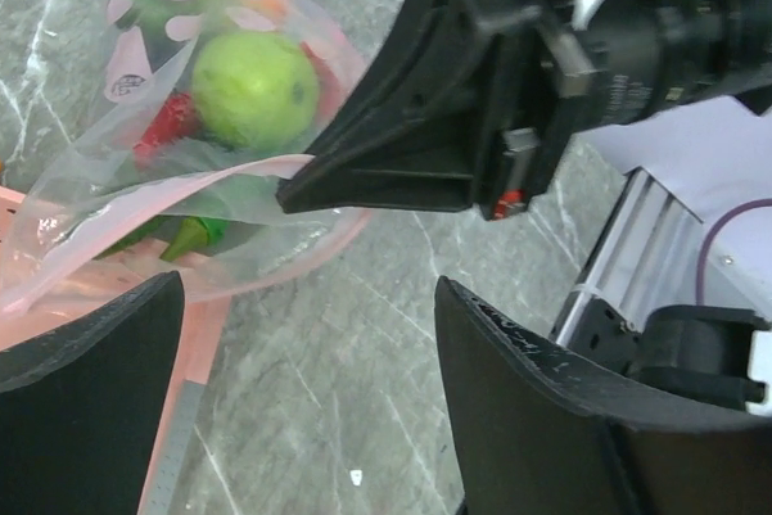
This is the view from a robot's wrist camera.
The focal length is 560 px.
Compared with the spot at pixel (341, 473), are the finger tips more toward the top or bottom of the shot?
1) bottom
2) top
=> 2
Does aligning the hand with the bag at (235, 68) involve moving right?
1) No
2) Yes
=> 1
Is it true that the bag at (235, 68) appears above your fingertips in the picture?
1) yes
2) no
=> 1
